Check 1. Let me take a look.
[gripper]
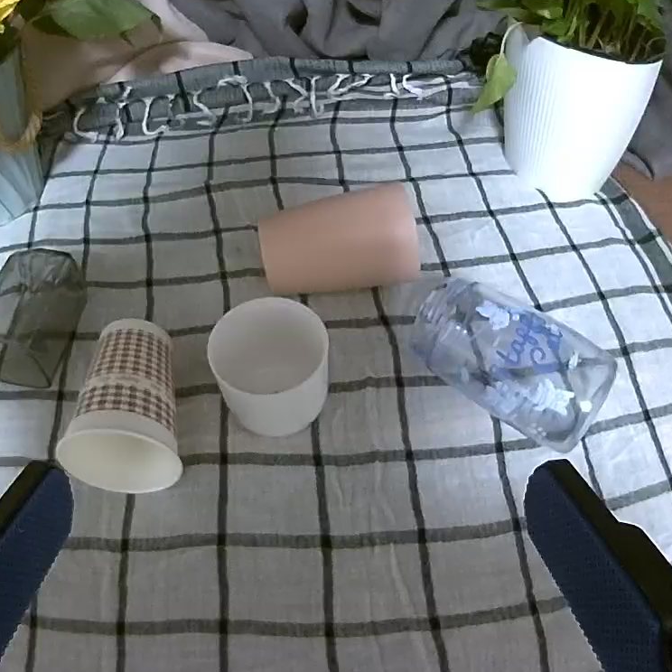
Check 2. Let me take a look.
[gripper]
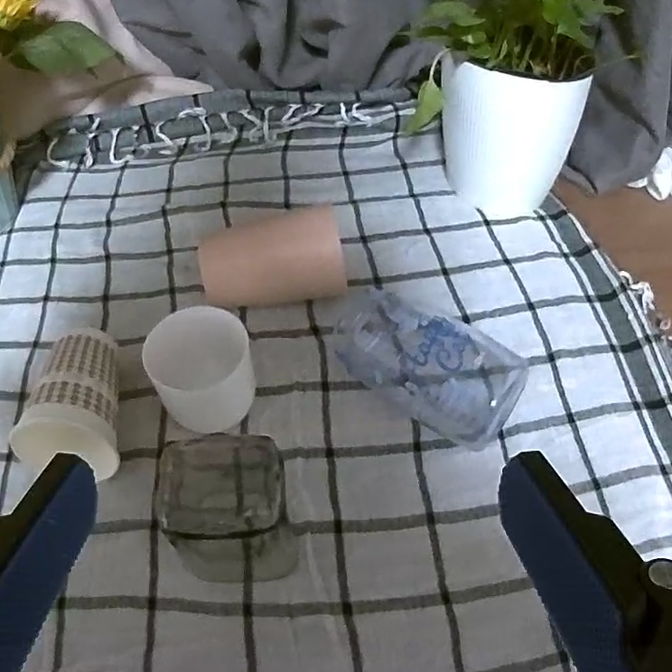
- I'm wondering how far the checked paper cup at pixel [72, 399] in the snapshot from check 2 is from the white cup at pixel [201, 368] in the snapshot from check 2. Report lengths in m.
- My estimate is 0.083 meters.
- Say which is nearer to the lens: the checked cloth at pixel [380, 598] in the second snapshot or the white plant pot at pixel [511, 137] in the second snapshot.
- Pretty sure it's the checked cloth.
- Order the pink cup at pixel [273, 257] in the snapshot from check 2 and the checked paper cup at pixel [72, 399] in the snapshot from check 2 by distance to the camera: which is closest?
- That would be the checked paper cup.
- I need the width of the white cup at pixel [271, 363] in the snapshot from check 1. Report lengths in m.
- About 0.065 meters across.
